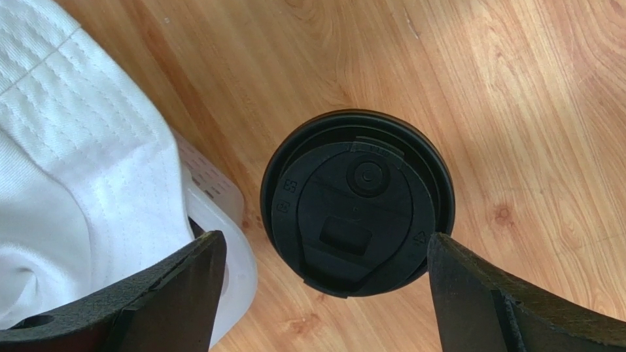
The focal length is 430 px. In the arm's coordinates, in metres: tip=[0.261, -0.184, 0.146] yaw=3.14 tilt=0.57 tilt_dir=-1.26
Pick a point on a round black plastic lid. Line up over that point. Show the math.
Round black plastic lid: at (358, 200)
Spot straight below the gripper: (345, 212)
Offset right in the picture ≈ 0.005 m
Offset up in the picture ≈ 0.006 m
Picture right, in the arm's axes = (cos(yaw), sin(yaw)) = (cos(3.14), sin(3.14)) = (-1.000, 0.002)
Picture up, in the arm's axes = (-sin(yaw), cos(yaw)) = (-0.002, -1.000)
Move = offset right * picture right + offset up * picture up = 0.005 * (-1.000, 0.002) + 0.006 * (-0.002, -1.000) = (-0.005, -0.006) m
Goal = tip + move = (0.261, -0.184) + (-0.005, -0.006) = (0.256, -0.190) m
Distance to move = sqrt((-0.005)^2 + (-0.006)^2) = 0.008 m
Already lined up (within 0.02 m)? 0.008 < 0.02, so yes
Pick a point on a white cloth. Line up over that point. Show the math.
White cloth: at (46, 214)
Spot straight below the gripper: (345, 212)
Offset right in the picture ≈ -0.110 m
Offset up in the picture ≈ 0.005 m
Picture right, in the arm's axes = (cos(yaw), sin(yaw)) = (cos(3.14), sin(3.14)) = (-1.000, 0.002)
Picture up, in the arm's axes = (-sin(yaw), cos(yaw)) = (-0.002, -1.000)
Move = offset right * picture right + offset up * picture up = -0.110 * (-1.000, 0.002) + 0.005 * (-0.002, -1.000) = (0.110, -0.005) m
Goal = tip + move = (0.261, -0.184) + (0.110, -0.005) = (0.371, -0.189) m
Distance to move = sqrt(0.110^2 + (-0.005)^2) = 0.110 m
Already lined up (within 0.02 m)? 0.110 >= 0.02, so no
